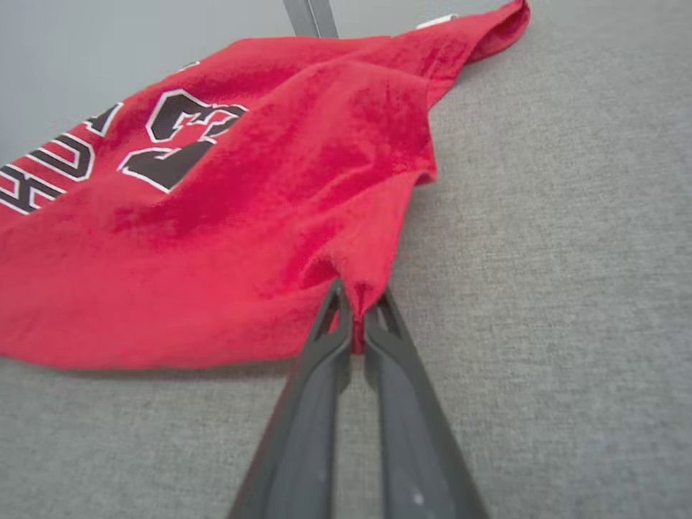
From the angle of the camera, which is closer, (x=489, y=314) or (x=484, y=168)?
(x=489, y=314)

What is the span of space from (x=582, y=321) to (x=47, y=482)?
8.36 inches

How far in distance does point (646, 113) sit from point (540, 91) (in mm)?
50

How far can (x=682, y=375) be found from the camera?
99 millimetres

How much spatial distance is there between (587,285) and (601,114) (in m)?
0.097

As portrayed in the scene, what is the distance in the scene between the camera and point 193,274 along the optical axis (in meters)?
0.162

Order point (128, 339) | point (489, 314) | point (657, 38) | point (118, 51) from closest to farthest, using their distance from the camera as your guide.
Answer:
point (489, 314)
point (128, 339)
point (657, 38)
point (118, 51)

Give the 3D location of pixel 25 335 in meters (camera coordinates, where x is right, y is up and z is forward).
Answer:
(-0.149, -0.035, 0.160)

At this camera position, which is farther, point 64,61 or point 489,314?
point 64,61

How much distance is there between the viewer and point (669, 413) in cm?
9.5

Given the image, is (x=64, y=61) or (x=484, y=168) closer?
(x=484, y=168)

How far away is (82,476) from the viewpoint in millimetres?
136

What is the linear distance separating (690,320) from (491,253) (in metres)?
0.062

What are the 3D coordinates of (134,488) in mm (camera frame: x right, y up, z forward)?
(-77, -84, 127)

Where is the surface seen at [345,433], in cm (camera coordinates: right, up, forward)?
(0.0, -5.7, 11.6)

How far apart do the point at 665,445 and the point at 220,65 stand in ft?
0.963

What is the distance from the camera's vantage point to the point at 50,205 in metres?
0.187

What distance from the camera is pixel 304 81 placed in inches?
6.47

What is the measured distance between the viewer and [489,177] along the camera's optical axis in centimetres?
16.0

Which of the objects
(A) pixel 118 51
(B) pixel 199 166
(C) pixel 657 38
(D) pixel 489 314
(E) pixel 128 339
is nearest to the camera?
(D) pixel 489 314

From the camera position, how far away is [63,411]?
0.155 m

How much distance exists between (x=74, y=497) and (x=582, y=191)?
0.233 m

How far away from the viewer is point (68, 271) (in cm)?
17.6
